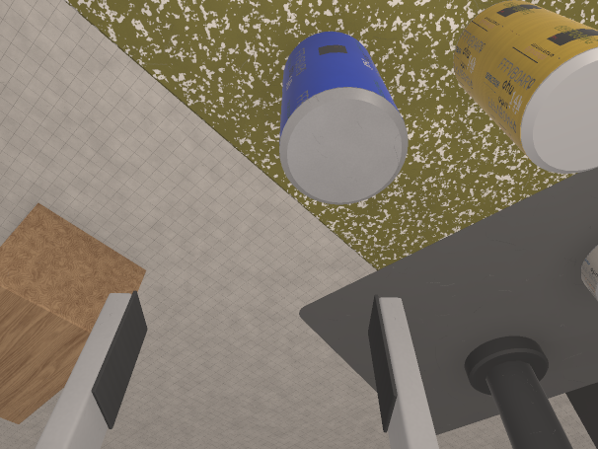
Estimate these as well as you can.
Input: Tell me how far into the scene the spot at pixel column 62, row 198 sits, measured from the camera.
Output: 1.4 metres.
Input: Range to the can seen at column 338, row 121?
Output: 0.2 metres.
Input: So how far away from us is the spot at pixel column 534, row 182 in this picture?
Output: 0.4 metres.
